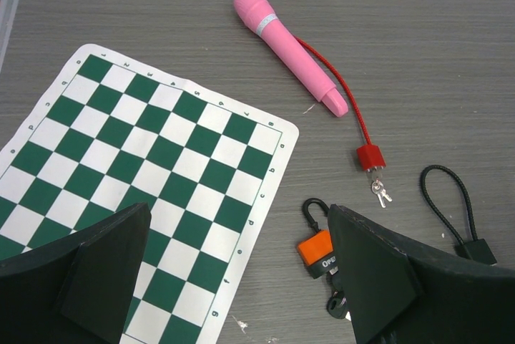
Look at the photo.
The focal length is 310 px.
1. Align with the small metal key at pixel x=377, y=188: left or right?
right
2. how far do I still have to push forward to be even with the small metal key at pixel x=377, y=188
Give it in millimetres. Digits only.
163
